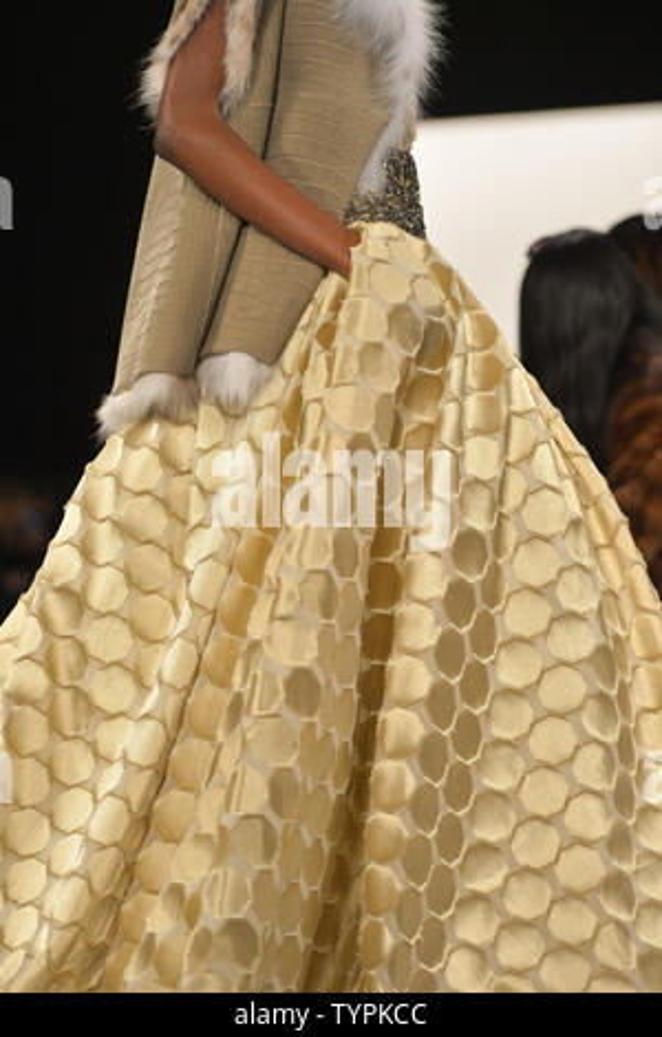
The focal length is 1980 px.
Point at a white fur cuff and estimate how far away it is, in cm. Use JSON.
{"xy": [146, 402], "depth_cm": 231.3}
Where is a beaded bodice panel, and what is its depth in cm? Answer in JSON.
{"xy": [393, 197], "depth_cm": 245.1}
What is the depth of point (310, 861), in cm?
211.3
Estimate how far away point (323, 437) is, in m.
2.222
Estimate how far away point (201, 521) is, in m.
2.285
